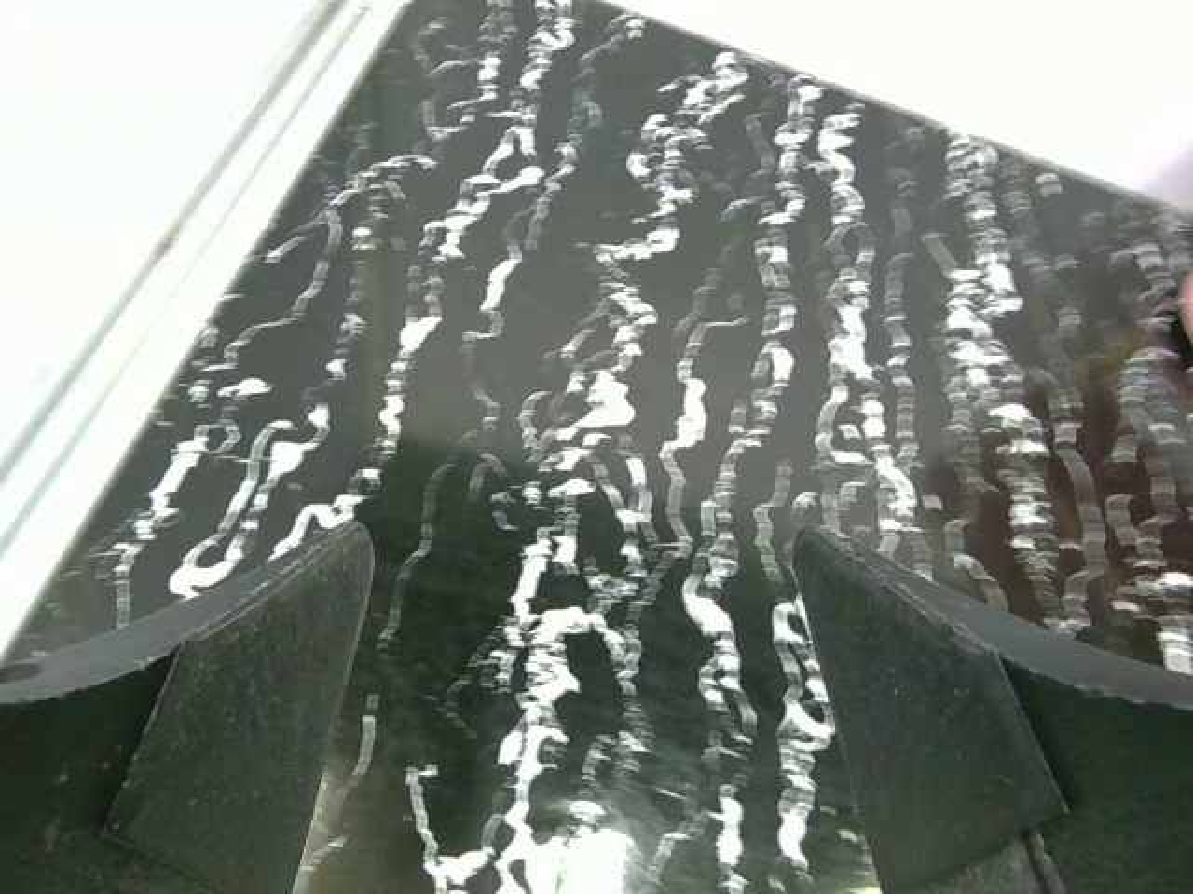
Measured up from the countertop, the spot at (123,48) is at 0.069 m.
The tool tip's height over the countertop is 0.235 m.
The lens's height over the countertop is 0.373 m.
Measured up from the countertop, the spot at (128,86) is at 0.051 m.
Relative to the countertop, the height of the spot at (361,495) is 0.000 m.
